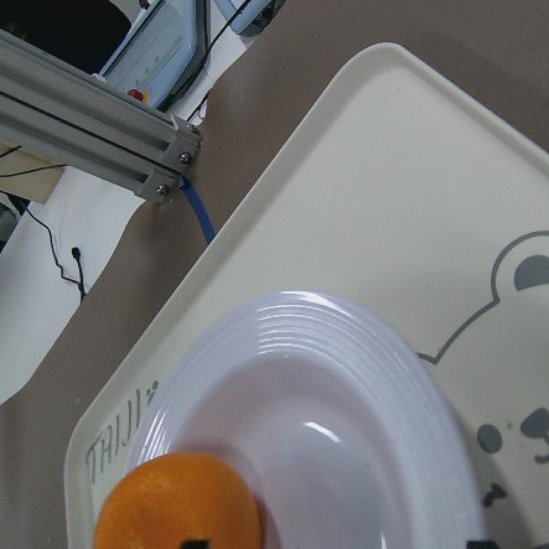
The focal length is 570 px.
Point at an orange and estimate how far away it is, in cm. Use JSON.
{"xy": [179, 498], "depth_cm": 23.7}
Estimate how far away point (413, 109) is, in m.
0.29
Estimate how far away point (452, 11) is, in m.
0.29
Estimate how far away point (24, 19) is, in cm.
119.1
